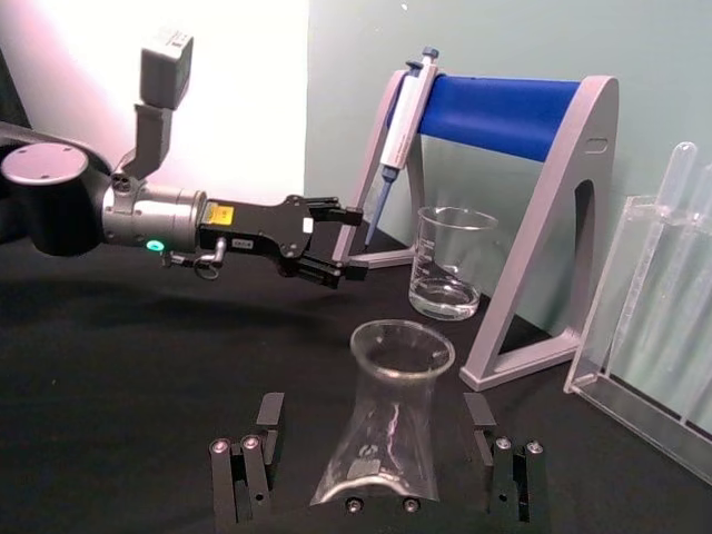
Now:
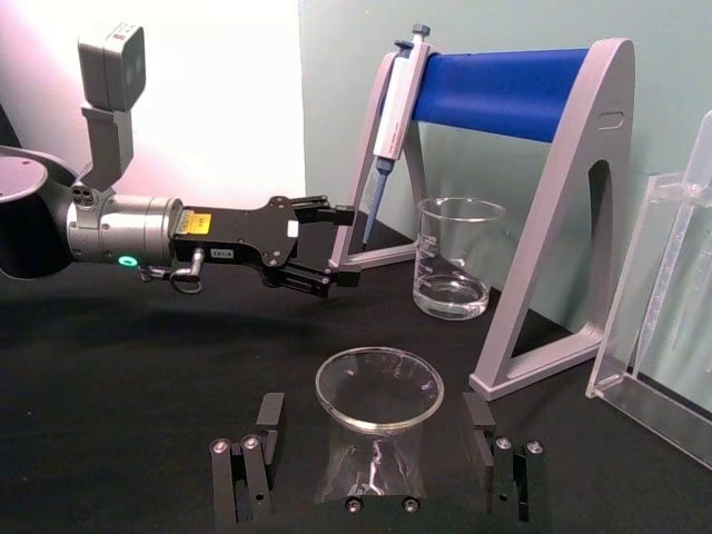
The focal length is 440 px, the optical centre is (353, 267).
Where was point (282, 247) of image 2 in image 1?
[298, 241]
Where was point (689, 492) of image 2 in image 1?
[648, 473]
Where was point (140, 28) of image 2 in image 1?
[192, 37]
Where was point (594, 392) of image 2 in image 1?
[571, 388]
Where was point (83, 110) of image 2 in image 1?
[136, 106]
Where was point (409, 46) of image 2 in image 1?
[419, 66]
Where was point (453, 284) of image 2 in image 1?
[446, 287]
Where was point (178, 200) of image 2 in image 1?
[204, 193]
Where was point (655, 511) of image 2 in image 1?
[619, 487]
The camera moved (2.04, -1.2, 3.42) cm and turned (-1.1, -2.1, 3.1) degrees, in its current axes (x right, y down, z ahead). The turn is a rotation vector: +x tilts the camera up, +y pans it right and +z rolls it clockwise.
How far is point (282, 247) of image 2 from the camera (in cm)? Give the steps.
In image 1: (298, 241)
Lens distortion: small
Corrected for the turn = (298, 241) rotated by (1.1, 2.1, -3.1) degrees = (313, 235)
Parallax in x = 313 - 282 = 31 px
Pixels from centre = 313 - 353 = -40 px
Depth = (focal length * move right - pixels from centre * move ahead) / parallax = (440 * 2.04 - (-40) * 3.42) / 31 = (897.6 - (-136.8)) / 31 = 1034.4 / 31 = 33.4 cm
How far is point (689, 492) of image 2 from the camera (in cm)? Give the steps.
In image 1: (648, 473)
Lens distortion: small
Corrected for the turn = (648, 473) rotated by (1.1, 2.1, -3.1) degrees = (680, 451)
Parallax in y = 451 - 492 = -41 px
Pixels from centre = 451 - 267 = 184 px
Depth = (focal length * move down - pixels from centre * move ahead) / parallax = (440 * (-1.2) - 184 * 3.42) / (-41) = (-528 - 629.28) / (-41) = -1157.28 / (-41) = 28.2 cm
